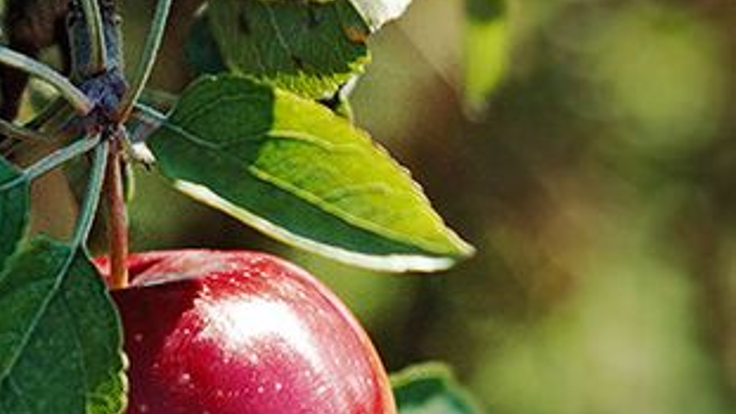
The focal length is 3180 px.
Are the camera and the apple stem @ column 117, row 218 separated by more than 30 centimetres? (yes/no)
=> yes
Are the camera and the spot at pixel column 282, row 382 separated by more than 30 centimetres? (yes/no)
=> yes
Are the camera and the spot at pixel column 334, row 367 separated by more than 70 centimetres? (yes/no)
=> no
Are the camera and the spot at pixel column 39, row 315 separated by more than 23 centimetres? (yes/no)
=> yes
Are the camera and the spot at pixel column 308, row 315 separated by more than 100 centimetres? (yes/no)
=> no
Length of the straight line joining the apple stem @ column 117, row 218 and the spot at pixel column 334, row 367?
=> 1.6 inches
